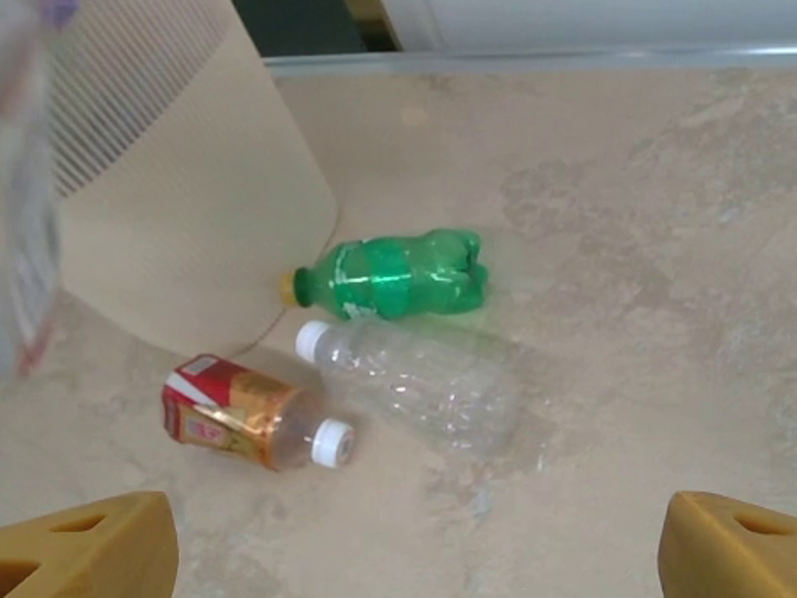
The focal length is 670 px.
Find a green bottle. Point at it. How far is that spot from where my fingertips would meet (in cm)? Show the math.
Where the fingertips would meet: pixel (417, 523), depth ≈ 9.4 cm
Green bottle: pixel (389, 277), depth ≈ 47.2 cm
Ahead = object depth − fingertip depth = 47.2 − 9.4 = 37.8 cm
Right of the fingertips ≈ -1.8 cm
Down from the fingertips ≈ -3.8 cm
Total distance = √(ahead² + right² + down²) = √(37.8² + (-1.8)² + (-3.8)²) = 38.0 cm
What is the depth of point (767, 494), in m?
0.34
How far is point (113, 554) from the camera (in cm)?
7.7
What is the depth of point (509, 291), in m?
0.49
